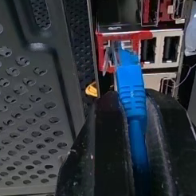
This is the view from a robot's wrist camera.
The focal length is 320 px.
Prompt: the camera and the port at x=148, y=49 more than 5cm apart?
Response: yes

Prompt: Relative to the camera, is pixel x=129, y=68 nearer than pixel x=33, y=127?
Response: yes

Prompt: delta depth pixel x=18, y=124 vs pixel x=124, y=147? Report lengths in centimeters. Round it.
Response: 8

